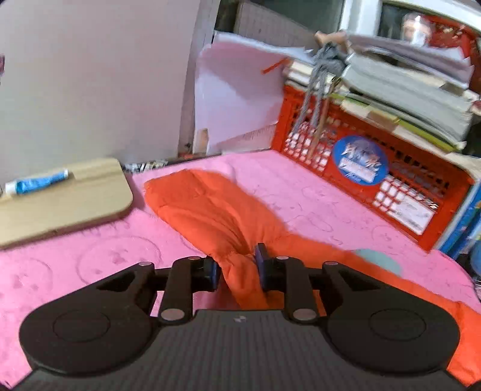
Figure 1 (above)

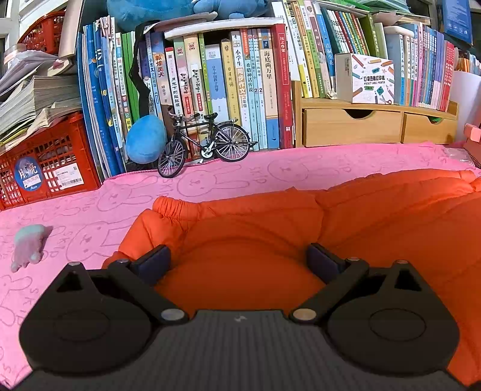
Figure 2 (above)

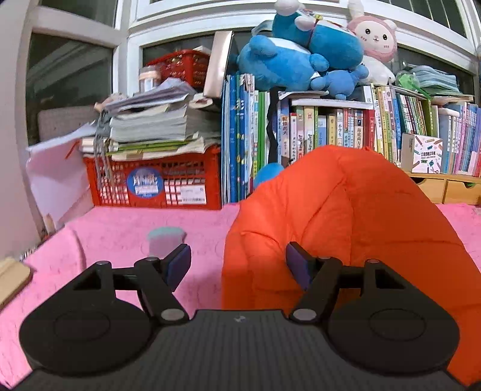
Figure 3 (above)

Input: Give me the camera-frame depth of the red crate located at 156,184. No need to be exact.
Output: 19 inches
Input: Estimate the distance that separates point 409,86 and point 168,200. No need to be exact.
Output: 28 inches
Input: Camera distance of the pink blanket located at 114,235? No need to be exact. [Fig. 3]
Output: 15 inches
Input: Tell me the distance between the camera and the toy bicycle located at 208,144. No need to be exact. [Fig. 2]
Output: 14 inches
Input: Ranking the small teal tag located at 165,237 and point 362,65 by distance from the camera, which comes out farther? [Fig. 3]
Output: point 362,65
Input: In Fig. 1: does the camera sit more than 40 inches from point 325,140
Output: no
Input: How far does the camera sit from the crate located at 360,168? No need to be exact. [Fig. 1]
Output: 13 inches
